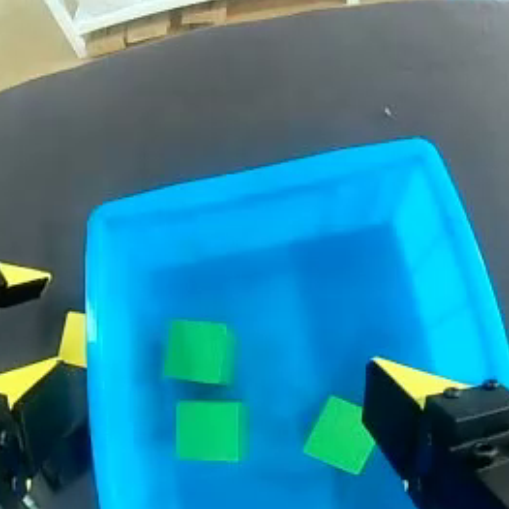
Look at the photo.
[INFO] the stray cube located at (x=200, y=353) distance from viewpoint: 18.9 cm
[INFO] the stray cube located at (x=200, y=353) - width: 3.2 cm
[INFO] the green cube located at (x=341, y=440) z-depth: 15.8 cm
